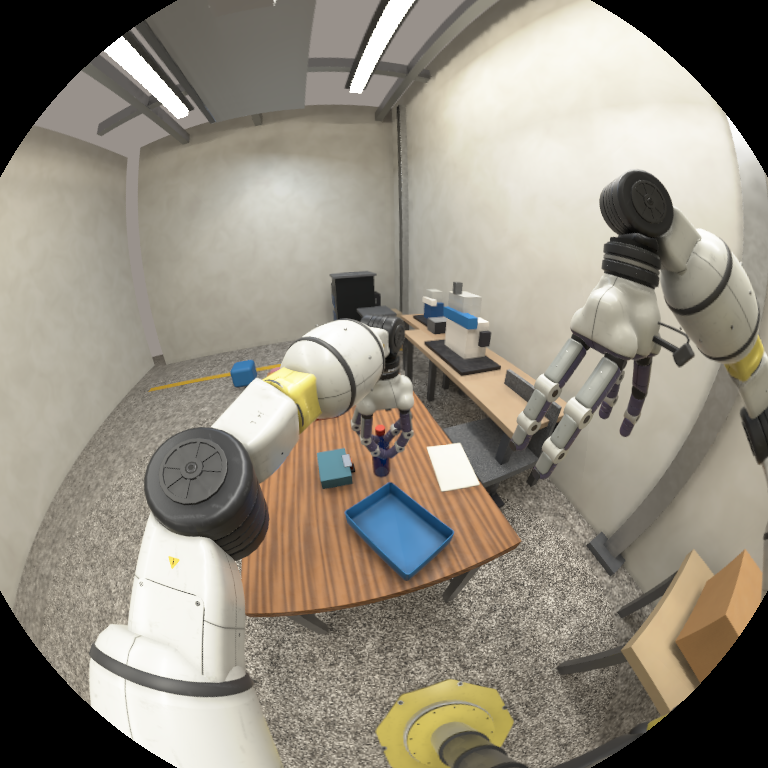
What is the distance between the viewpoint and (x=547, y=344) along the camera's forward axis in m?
1.580

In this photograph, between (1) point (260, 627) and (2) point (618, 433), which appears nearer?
(1) point (260, 627)

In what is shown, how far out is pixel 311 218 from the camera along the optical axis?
352.8 cm

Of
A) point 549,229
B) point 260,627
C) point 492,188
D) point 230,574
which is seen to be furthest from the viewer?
point 492,188

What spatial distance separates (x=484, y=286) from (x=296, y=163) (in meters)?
3.584

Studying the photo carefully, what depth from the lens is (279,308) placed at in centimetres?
409.3

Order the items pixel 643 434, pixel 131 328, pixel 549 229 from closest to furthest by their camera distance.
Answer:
pixel 643 434, pixel 549 229, pixel 131 328

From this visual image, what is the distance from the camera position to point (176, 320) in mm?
3545

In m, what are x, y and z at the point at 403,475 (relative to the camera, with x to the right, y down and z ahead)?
(0.068, 0.317, 0.872)

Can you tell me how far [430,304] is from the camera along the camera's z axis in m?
2.587

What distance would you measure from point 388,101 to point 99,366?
571.6 centimetres

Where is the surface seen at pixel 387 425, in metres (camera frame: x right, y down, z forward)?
(0.015, 0.178, 1.119)

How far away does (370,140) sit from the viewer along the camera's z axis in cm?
305.0

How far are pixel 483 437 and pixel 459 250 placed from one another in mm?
1911

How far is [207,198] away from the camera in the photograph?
278.9 centimetres

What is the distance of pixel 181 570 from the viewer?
12.2 centimetres

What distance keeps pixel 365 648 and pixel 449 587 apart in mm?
524

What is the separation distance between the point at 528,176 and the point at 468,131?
39.56 inches

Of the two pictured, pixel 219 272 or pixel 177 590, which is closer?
pixel 177 590

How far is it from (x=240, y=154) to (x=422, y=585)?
522.9cm

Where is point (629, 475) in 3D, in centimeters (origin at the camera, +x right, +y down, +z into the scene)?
(141.9, 52.9, 97.9)

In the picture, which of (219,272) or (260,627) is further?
(219,272)

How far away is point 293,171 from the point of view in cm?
303.5
